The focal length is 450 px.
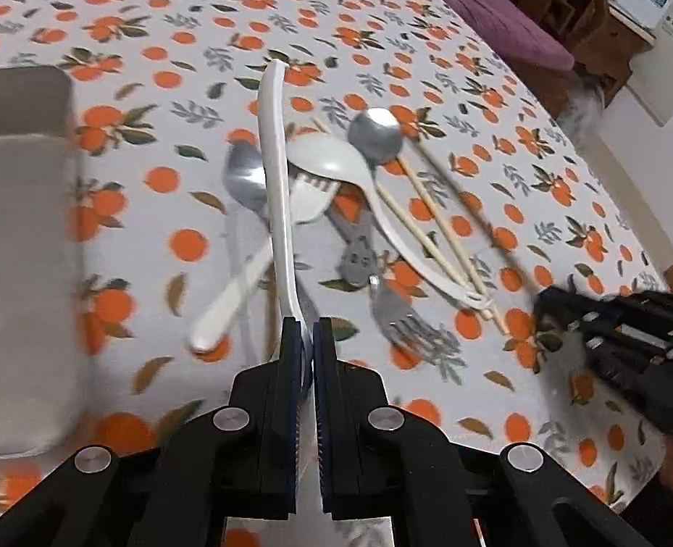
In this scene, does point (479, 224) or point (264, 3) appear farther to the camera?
point (264, 3)

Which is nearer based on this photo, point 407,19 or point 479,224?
point 479,224

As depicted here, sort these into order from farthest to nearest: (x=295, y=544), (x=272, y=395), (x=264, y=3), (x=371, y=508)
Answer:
(x=264, y=3) → (x=295, y=544) → (x=272, y=395) → (x=371, y=508)

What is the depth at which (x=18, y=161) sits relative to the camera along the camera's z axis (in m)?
0.212

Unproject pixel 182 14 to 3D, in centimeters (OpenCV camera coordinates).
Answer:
(-14.4, -24.3, 35.2)

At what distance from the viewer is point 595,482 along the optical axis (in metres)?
0.241

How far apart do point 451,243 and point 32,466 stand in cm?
28.3

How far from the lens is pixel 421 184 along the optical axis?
33.0 centimetres

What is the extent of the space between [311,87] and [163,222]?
187mm

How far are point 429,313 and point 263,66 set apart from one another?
0.798 feet

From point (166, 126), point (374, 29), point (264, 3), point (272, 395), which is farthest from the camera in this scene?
point (374, 29)

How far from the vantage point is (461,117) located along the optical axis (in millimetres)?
408

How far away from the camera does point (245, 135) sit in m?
0.293

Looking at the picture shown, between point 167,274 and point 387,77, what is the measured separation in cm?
29.9

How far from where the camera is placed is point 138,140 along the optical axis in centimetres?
25.7

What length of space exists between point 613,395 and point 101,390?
1.112 feet

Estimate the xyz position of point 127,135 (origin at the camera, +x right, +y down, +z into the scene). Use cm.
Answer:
(-13.6, -8.8, 25.7)

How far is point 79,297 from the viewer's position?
193mm

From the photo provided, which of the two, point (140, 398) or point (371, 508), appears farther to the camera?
point (140, 398)

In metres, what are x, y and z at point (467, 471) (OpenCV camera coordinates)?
(0.026, 0.039, 0.078)

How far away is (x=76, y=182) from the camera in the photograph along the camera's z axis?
225mm

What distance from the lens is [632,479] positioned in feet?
0.823

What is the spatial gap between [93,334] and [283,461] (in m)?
0.155
